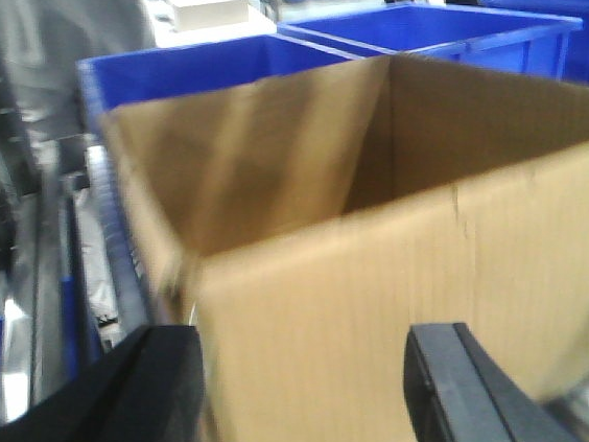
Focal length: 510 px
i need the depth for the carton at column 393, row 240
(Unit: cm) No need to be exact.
24 cm.
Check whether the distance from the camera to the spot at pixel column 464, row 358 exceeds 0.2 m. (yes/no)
No.
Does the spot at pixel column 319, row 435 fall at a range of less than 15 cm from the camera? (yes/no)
No.
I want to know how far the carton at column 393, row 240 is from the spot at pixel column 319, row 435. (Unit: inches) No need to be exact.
4 in.
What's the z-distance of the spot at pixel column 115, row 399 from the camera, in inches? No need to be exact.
3 in.
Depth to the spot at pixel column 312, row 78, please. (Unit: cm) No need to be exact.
54 cm.
